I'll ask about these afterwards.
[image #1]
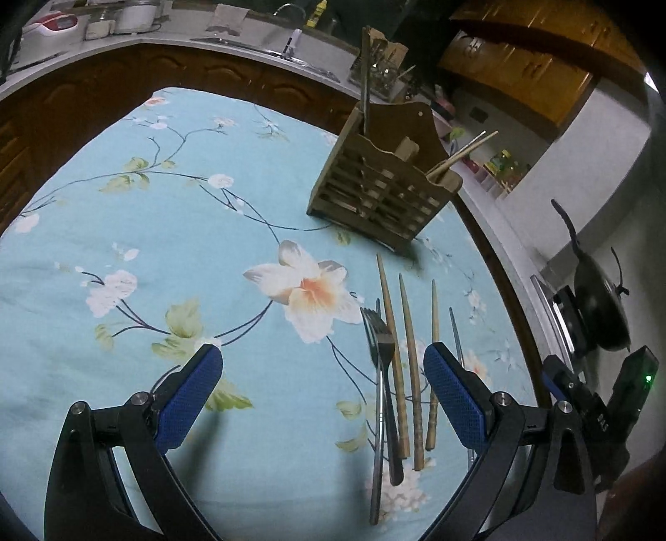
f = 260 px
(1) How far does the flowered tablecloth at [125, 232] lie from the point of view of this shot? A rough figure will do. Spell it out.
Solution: Eighteen centimetres.
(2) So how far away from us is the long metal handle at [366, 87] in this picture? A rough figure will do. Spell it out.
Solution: Twenty-one centimetres.
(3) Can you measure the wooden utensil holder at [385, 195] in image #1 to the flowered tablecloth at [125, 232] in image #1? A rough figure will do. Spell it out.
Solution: Twenty-seven centimetres.
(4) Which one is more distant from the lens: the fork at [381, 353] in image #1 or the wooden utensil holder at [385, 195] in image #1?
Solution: The wooden utensil holder.
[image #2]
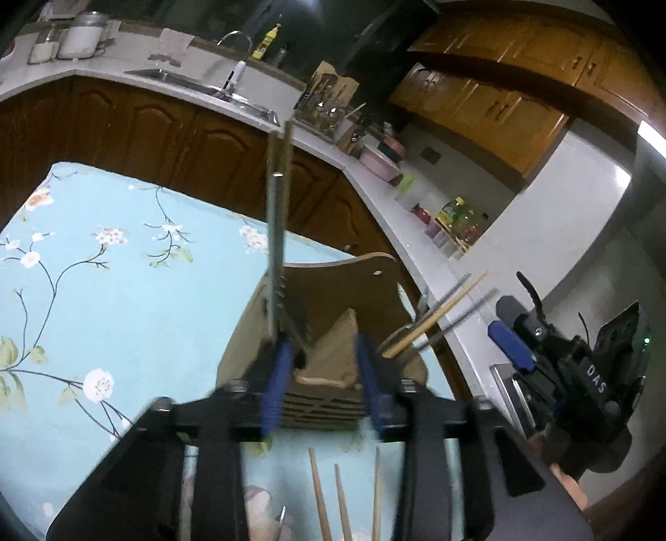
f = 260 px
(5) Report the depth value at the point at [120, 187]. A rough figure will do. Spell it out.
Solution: Thirty centimetres.
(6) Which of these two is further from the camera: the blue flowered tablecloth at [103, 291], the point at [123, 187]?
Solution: The point at [123, 187].
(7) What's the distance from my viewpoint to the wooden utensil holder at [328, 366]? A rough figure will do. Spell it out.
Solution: Eighteen centimetres.
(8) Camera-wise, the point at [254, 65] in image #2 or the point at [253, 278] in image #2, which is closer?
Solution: The point at [253, 278] in image #2.
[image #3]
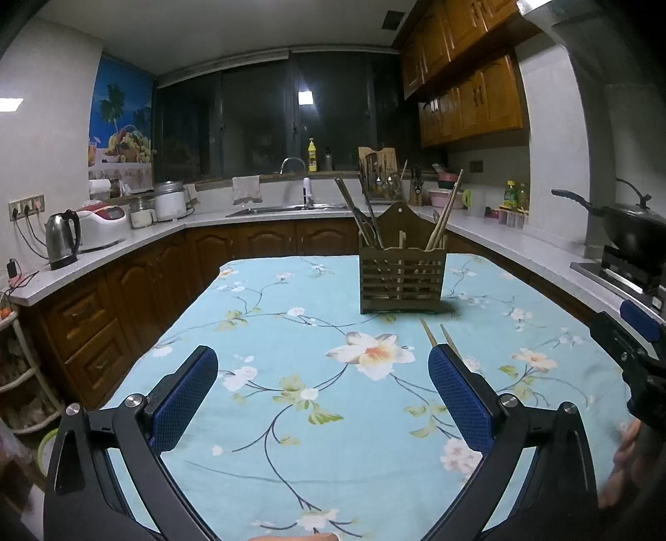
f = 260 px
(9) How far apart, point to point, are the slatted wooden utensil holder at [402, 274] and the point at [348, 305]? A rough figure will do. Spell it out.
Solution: Twelve centimetres.
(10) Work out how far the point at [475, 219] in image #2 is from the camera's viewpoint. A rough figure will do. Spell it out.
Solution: One hundred five centimetres.
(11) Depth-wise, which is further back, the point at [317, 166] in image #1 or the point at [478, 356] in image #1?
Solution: The point at [317, 166] in image #1.
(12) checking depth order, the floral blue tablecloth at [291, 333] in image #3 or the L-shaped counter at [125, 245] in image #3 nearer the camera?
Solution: The floral blue tablecloth.
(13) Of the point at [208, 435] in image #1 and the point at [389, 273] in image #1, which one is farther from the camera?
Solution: The point at [389, 273] in image #1.
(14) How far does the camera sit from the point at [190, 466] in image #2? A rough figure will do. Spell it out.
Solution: Fifteen centimetres.
